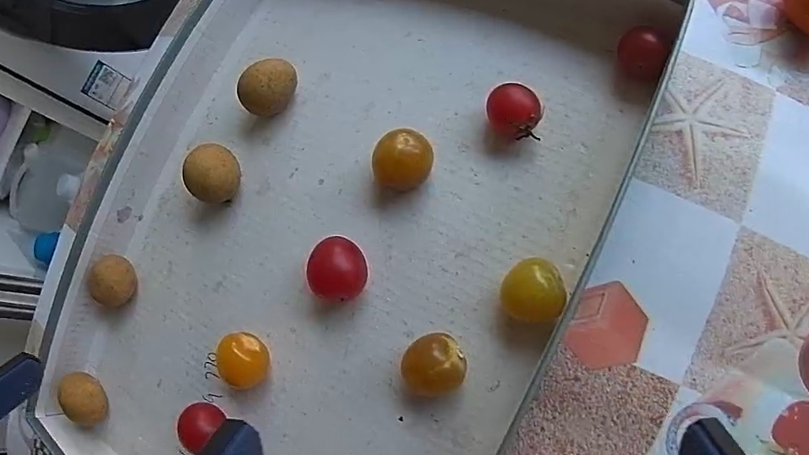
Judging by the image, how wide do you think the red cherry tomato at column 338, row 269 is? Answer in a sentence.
The red cherry tomato at column 338, row 269 is roughly 2.2 cm across.
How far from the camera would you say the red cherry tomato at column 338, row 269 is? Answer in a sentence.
In camera coordinates, the red cherry tomato at column 338, row 269 has a depth of 17.7 cm.
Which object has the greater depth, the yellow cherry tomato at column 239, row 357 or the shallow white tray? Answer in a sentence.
As for the yellow cherry tomato at column 239, row 357 and the shallow white tray, the farther away is the shallow white tray.
